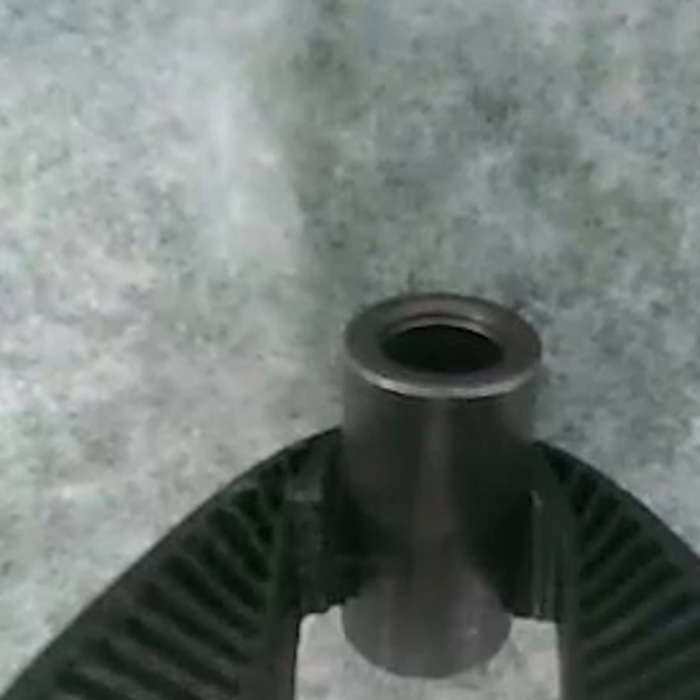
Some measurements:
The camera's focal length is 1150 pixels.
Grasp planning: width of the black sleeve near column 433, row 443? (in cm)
1.9 cm
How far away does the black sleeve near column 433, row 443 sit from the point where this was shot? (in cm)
10.6 cm
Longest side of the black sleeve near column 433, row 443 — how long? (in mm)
40 mm
